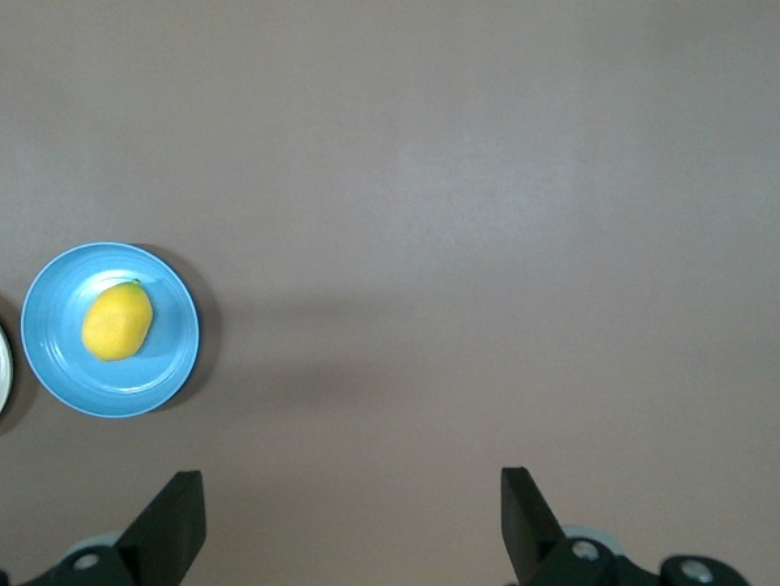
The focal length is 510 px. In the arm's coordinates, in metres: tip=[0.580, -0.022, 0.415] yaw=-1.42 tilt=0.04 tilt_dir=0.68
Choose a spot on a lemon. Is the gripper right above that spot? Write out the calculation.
Lemon: pixel (118, 318)
Spot straight below the gripper: (381, 313)
Gap right in the picture ~ -0.270 m
Gap up in the picture ~ 0.005 m
Picture right, in the arm's axes = (cos(yaw), sin(yaw)) = (cos(-1.42), sin(-1.42)) = (0.150, -0.989)
Picture up, in the arm's axes = (-sin(yaw), cos(yaw)) = (0.989, 0.150)
Move = gap right * picture right + gap up * picture up = -0.270 * (0.150, -0.989) + 0.005 * (0.989, 0.150) = (-0.036, 0.268) m
Target = tip + move = (0.580, -0.022) + (-0.036, 0.268) = (0.544, 0.246) m
Distance to move = sqrt((-0.036)**2 + 0.268**2) = 0.270 m
Lined up (within 0.02 m)? 0.270 >= 0.02, so no
